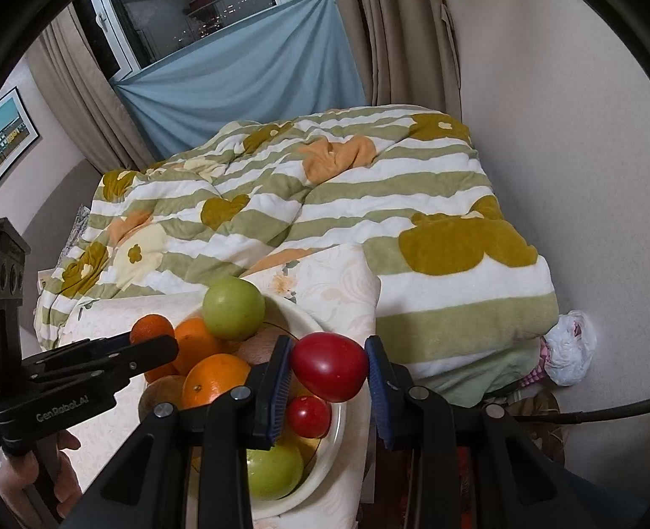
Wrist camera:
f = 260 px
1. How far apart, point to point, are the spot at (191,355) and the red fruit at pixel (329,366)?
14.6 centimeters
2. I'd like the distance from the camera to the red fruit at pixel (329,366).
9.8 centimeters
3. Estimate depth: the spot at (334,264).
25.4 centimeters
